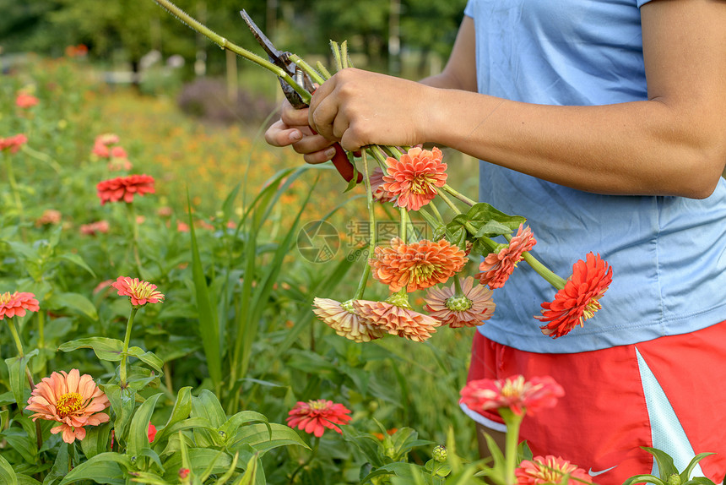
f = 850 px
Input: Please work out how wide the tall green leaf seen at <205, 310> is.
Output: 23 mm.
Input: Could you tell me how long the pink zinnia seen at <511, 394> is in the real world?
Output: 69 mm.
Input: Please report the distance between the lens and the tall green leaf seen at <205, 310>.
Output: 1039 mm.
